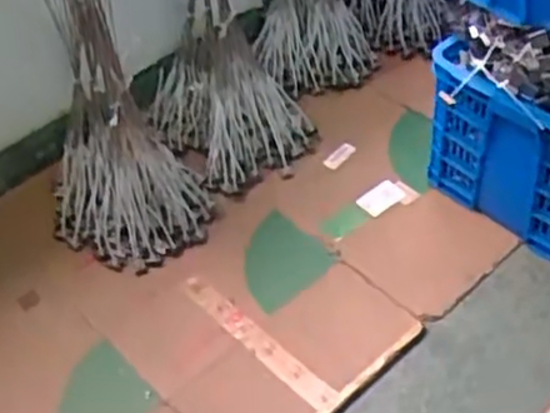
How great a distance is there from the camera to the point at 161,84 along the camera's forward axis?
1920mm

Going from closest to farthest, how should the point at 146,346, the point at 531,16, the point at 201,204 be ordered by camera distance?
the point at 531,16 < the point at 146,346 < the point at 201,204

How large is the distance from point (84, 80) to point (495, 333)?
36.98 inches

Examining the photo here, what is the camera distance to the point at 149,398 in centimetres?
151.7

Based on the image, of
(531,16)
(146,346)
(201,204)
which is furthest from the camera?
(201,204)

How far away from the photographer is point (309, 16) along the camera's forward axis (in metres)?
2.042

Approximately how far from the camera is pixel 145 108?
76.32 inches

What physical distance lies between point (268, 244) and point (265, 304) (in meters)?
0.122

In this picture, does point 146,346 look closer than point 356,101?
Yes

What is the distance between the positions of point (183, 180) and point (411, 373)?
0.654 m

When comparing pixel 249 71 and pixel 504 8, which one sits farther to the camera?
pixel 249 71

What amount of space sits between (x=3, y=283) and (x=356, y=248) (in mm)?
744

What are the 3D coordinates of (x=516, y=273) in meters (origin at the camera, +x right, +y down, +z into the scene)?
(0.479, 0.132, 1.623)

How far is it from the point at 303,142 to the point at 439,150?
364 mm

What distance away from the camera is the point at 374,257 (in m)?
1.672

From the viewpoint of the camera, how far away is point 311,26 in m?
2.053

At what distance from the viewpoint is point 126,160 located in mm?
1719

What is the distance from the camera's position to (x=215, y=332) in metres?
1.589

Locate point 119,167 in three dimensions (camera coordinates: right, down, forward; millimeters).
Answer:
(-330, -84, 1724)

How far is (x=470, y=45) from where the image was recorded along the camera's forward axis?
5.008 ft

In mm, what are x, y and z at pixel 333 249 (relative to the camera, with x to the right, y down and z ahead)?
(119, 88, 1676)

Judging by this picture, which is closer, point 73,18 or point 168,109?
point 73,18

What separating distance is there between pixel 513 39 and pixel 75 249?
1.002m
